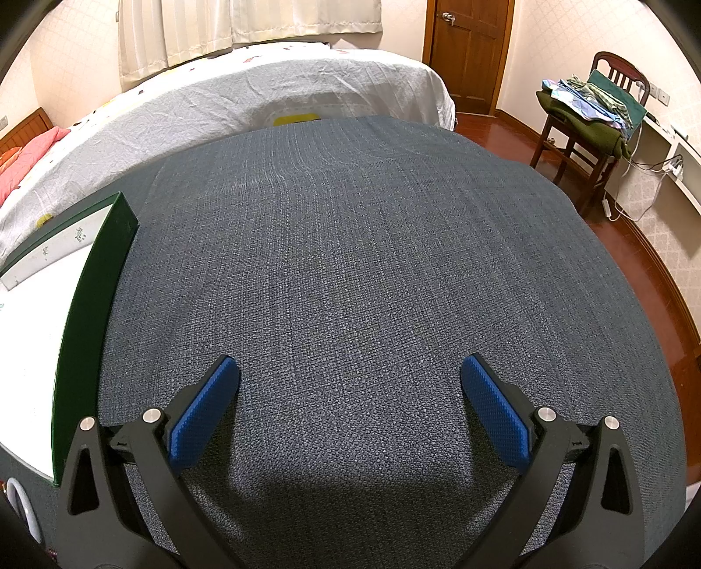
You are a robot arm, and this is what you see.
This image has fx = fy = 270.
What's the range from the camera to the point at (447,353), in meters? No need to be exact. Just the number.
0.12
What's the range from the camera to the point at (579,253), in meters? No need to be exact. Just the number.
0.16
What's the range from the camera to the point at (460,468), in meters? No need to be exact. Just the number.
0.09
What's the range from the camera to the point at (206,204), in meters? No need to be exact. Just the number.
0.19
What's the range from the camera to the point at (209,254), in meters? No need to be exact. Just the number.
0.16
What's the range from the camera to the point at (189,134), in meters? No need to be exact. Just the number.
0.31
